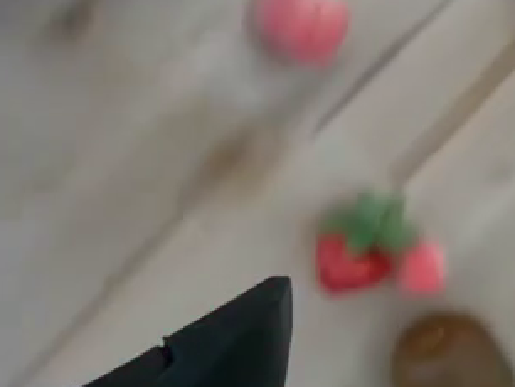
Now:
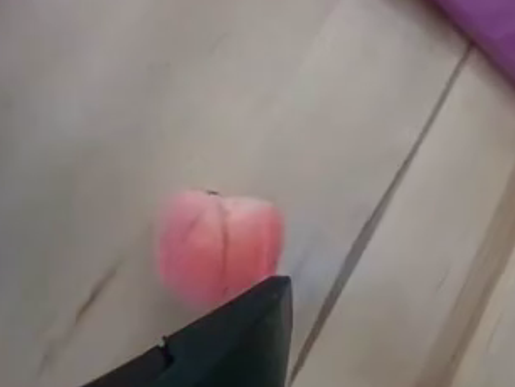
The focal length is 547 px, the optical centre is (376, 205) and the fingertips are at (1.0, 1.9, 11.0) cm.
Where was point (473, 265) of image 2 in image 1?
[454, 103]
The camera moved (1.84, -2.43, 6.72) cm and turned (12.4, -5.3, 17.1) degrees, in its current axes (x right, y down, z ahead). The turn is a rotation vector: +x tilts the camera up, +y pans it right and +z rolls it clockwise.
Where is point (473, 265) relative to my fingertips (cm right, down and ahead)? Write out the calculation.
Same point in image 1: (454, 103)
Lens distortion: small
Without the rotation = (454, 103) rotated by (-12.4, 5.3, -17.1) degrees = (488, 195)
Parallax in y = 195 − 265 = -70 px
Pixels from centre = 195 − 205 = -10 px
Depth = (focal length × move down − pixels from centre × move ahead) ÷ parallax = (547 × (-2.43) − (-10) × 6.72) ÷ (-70) = (-1329.21 − (-67.2)) ÷ (-70) = -1262.01 ÷ (-70) = 18.0 cm
Right of the camera = (x − centre x) × depth ÷ focal length = (473 − 376) × 18.0 ÷ 547 = 3.2 cm
Down from the camera = (y − centre y) × depth ÷ focal length = (265 − 205) × 18.0 ÷ 547 = 2.0 cm
Offset = (right, down, depth) − fingertips = (3.2, 2.0, 18.0) − (1.0, 1.9, 11.0) = (2.2, 0.1, 7.0) cm
Between the fingers? no
